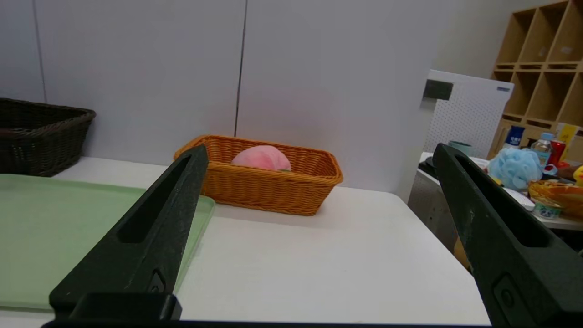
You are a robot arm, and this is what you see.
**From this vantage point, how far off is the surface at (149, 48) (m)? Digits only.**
0.595

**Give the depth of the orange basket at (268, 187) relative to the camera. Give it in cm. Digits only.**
50.3

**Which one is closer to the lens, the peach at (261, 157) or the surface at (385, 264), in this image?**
surface at (385, 264)

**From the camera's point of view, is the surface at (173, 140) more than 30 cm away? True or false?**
True.

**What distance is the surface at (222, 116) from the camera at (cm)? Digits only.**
64.8

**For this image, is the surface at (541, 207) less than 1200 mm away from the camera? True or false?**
True.

